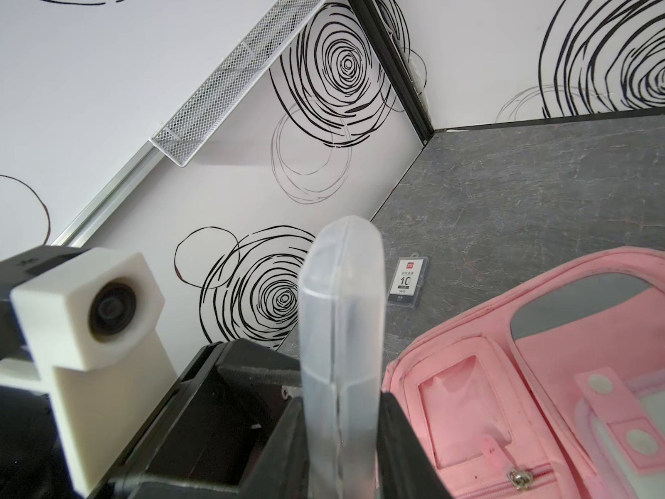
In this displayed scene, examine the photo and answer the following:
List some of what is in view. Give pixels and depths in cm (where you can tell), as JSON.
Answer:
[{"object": "case", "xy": [342, 323]}, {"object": "small boxed card", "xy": [409, 283], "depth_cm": 46.1}]

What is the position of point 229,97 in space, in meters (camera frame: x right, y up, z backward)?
(-0.171, 0.236, -0.467)

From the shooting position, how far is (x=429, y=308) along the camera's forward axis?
0.424 metres

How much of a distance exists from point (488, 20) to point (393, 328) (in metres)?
0.522

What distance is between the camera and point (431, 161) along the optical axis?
63.0cm

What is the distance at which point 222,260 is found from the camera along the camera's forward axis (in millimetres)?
570

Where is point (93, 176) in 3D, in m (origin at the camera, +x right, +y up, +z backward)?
(-0.368, 0.105, -0.441)

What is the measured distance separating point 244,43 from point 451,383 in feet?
1.810

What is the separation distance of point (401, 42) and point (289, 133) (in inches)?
12.91

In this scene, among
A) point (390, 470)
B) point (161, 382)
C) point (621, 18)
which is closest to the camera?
point (390, 470)

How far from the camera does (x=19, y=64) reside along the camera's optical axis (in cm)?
38.0

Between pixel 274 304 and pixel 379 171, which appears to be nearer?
pixel 274 304

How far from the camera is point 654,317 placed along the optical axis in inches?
7.78

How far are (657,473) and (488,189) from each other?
404 mm

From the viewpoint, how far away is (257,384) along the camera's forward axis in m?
0.143

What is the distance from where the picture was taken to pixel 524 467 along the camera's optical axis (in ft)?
0.619

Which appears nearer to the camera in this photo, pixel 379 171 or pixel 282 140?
pixel 282 140

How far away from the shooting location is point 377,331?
2.39 inches
